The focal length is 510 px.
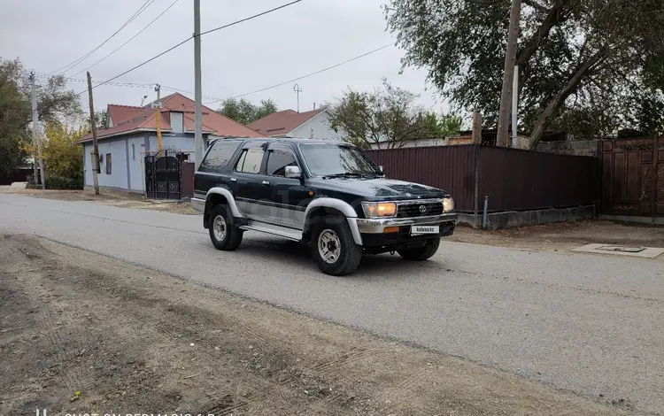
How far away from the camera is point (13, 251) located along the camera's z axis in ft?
29.9

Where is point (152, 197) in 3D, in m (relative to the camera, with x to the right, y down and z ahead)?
(-9.62, -0.55, 27.31)

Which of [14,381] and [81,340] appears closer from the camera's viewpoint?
[14,381]

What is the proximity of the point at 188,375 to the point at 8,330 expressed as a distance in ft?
7.56

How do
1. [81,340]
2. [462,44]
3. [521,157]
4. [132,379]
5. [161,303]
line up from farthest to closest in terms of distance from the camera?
[462,44] > [521,157] > [161,303] > [81,340] > [132,379]

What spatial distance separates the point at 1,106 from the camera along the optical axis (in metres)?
49.1

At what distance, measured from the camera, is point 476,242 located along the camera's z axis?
11141 millimetres

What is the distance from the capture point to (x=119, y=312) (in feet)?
17.5

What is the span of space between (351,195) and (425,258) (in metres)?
2.10

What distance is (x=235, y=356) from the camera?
4117mm

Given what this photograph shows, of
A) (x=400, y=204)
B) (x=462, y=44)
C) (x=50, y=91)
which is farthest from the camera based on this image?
(x=50, y=91)

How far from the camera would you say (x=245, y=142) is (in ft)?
30.0

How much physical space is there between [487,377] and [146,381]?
2.47 metres

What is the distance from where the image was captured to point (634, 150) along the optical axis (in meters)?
16.0

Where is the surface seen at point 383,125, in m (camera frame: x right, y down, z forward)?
(3.06, -4.89, 30.06)

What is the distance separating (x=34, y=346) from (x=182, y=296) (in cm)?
179

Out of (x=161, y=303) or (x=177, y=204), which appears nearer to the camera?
(x=161, y=303)

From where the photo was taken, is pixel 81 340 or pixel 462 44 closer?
pixel 81 340

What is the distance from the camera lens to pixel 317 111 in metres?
46.2

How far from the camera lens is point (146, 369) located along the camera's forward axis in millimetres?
3861

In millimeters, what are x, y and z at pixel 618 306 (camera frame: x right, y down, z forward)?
(3145, 1084, 5590)

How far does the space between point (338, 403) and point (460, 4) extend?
1849 centimetres

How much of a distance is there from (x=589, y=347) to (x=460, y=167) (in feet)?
30.0
